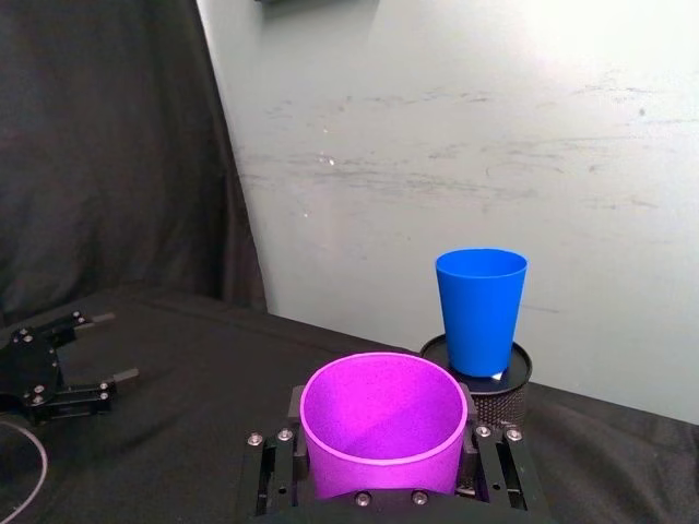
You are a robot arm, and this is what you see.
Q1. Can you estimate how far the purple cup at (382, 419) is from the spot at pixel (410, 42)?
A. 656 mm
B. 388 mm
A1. A

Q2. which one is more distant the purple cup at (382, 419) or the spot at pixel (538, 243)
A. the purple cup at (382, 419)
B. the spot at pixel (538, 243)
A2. B

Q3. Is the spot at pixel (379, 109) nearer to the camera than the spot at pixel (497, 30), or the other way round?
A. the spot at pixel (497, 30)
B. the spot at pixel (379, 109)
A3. A

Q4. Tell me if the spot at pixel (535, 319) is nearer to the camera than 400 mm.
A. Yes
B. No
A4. B

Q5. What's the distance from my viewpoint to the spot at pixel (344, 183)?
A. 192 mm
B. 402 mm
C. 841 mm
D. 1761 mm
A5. C

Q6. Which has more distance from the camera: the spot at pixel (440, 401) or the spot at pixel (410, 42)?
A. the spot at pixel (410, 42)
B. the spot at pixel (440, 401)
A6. A

